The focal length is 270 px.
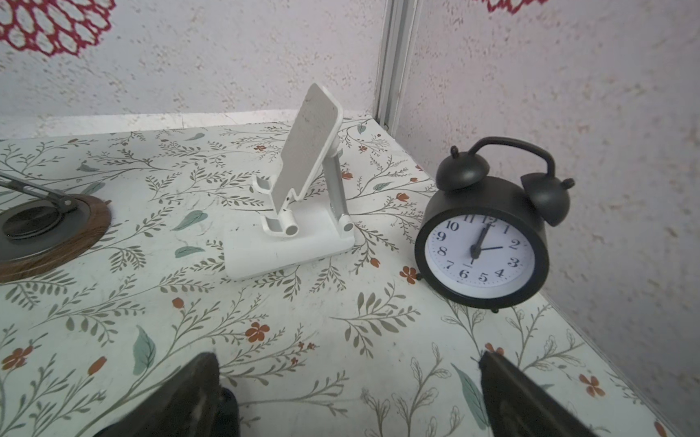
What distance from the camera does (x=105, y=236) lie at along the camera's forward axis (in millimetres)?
238

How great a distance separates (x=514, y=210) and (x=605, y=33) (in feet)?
0.573

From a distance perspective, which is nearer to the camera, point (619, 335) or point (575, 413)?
point (575, 413)

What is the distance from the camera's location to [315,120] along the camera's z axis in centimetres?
18.9

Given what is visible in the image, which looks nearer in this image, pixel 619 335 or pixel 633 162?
pixel 633 162

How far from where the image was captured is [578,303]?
264 mm

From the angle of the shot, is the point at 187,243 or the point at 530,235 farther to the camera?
the point at 187,243

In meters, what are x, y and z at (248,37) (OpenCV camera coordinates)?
(-0.149, -0.249, 0.395)

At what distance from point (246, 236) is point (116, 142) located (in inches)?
10.05

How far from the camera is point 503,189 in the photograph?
0.591 feet

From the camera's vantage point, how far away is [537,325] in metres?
0.211

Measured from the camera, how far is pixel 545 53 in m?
0.257

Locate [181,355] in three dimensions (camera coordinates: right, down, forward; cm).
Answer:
(-10.7, 8.2, 17.5)

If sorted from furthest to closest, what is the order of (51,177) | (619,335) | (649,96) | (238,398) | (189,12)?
(189,12)
(51,177)
(619,335)
(649,96)
(238,398)

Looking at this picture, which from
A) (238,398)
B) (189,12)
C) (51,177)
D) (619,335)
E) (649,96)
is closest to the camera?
(238,398)

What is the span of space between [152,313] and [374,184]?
0.784 ft

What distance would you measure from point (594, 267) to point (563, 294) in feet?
0.139

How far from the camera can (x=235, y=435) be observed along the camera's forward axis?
14.0 centimetres

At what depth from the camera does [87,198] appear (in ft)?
0.847

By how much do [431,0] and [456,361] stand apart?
43.2cm

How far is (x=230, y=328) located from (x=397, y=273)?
0.441 feet

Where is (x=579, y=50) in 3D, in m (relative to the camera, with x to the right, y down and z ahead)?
(0.199, -0.136, 0.232)

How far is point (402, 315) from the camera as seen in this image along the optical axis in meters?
0.209
